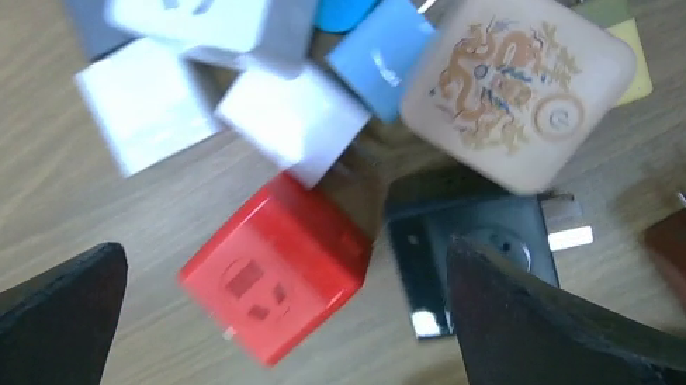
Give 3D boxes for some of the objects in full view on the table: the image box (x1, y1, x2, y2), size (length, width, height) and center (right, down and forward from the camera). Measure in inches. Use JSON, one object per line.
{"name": "red power adapter", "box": [179, 173, 373, 365], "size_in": [2.4, 2.2, 2.3], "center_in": [-1.0, 1.1, 9.9]}

